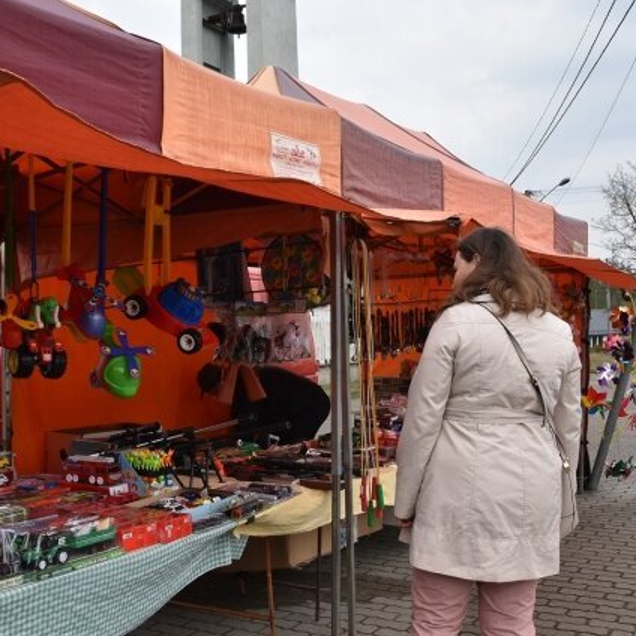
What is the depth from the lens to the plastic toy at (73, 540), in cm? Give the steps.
Opposite edges: (19, 558), (115, 525)
Real span across the view ≈ 36.9 cm
Span in pixels = √((115 − 19)² + (558 − 525)²) = 102 px
Focal length ≈ 830 px
Depth = focal length × real span / span in pixels = 830 × 36.9 / 102 = 300.3 cm
